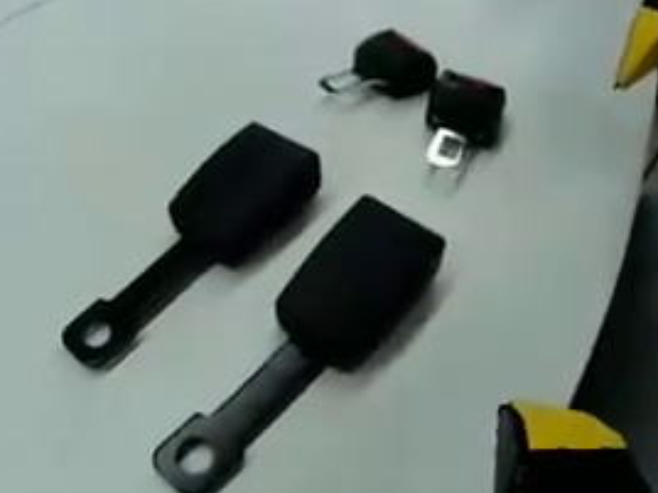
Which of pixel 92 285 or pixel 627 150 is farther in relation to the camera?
pixel 627 150

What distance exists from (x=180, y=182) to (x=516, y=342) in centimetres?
20.7

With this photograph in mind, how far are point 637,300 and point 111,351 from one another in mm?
305

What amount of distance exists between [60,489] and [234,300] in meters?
0.122

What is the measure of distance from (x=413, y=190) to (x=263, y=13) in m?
0.234

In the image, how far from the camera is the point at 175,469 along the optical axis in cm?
19.4

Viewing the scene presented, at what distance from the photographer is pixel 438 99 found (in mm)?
326

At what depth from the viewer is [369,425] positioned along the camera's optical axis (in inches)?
8.59

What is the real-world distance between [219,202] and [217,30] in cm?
22.2

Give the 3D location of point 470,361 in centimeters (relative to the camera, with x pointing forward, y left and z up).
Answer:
(23.9, -6.9, -5.6)

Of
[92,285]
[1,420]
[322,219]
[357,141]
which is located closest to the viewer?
[1,420]

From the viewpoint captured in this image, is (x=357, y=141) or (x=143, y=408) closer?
(x=143, y=408)

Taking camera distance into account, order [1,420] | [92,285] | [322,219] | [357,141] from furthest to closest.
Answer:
[357,141] → [322,219] → [92,285] → [1,420]

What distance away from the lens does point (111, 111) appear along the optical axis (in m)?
0.330

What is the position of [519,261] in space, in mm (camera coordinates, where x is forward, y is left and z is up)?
(275, -106, -11)

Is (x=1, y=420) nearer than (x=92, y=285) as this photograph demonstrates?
Yes

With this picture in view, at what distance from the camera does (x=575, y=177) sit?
31.7 centimetres

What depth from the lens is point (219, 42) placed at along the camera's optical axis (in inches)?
15.34

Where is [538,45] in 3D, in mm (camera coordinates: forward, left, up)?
(417, -197, 167)

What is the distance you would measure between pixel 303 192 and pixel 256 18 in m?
0.222

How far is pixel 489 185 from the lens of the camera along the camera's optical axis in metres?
0.309

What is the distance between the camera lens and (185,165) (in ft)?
0.991

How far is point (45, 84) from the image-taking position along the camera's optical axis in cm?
34.7
